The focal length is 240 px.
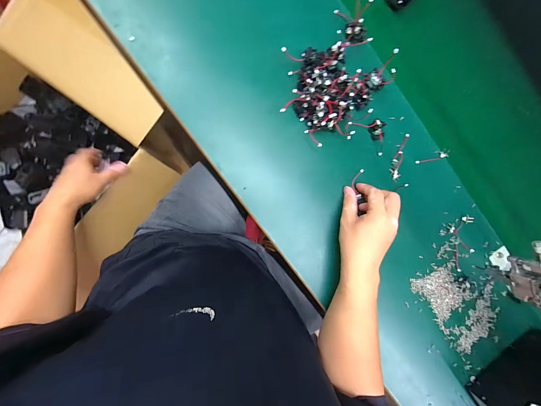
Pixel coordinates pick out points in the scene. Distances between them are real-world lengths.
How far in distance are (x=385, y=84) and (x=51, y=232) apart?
59.5 cm

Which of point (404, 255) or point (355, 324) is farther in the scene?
point (404, 255)

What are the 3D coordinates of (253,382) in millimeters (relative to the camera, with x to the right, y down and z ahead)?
(-16, 168, 228)

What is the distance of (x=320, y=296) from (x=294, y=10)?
493mm

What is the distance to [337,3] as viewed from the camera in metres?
0.42

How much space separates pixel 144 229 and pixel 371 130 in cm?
48.2

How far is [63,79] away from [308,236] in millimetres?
576

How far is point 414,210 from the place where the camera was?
0.46 m

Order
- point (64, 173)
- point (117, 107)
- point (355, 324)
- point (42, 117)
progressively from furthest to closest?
point (42, 117) > point (117, 107) > point (64, 173) > point (355, 324)

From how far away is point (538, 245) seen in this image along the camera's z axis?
10.75 inches

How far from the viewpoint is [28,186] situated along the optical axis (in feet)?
1.95

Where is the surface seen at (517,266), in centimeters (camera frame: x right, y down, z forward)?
(30.8, 7.9, 30.4)

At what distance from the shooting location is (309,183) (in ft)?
1.45

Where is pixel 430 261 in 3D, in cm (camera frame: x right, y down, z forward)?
(30.1, 11.0, 45.9)

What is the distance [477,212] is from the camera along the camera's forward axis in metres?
0.45

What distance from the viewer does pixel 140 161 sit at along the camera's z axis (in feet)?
1.75

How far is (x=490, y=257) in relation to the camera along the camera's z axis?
0.47m

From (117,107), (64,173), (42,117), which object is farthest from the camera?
(42,117)

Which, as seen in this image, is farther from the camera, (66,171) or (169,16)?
(66,171)

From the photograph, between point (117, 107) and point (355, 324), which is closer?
point (355, 324)

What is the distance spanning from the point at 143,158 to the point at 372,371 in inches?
22.97

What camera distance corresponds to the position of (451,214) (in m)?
0.46

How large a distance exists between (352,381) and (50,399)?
36.7 centimetres
